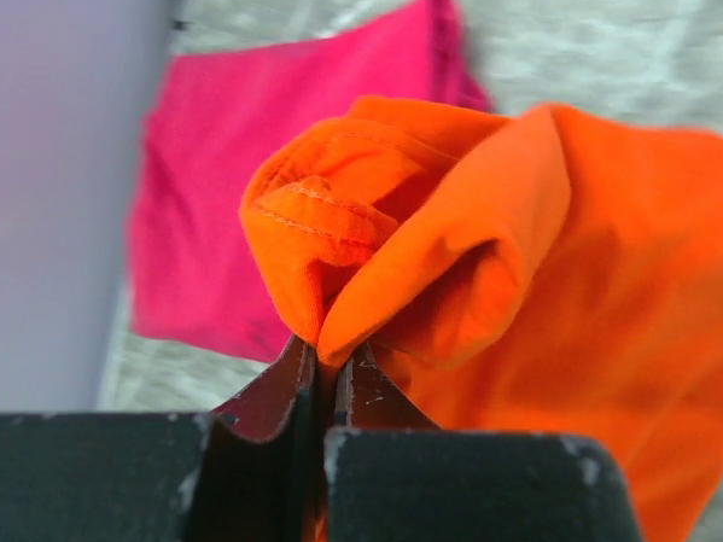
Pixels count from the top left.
The range from the camera to the spot at (x=163, y=287) is 31.8 centimeters.
The spot at (x=76, y=496) and the magenta-red t-shirt near (x=219, y=197) are 30.0 centimeters apart.
The distance between the lens and the magenta-red t-shirt near (x=219, y=197) is 31.3 centimeters.
For the spot at (x=170, y=158) versus the spot at (x=81, y=211), closer to the camera is the spot at (x=170, y=158).
From the camera's viewpoint, the farther of the spot at (x=79, y=53) and the spot at (x=44, y=443) is the spot at (x=79, y=53).
The estimated depth of the spot at (x=450, y=245) from the camera is 11.6 centimeters.
The range from the camera to the spot at (x=76, y=496) is 3.0 centimeters.
The spot at (x=170, y=158) and the spot at (x=163, y=287) are 9.3 centimeters apart.
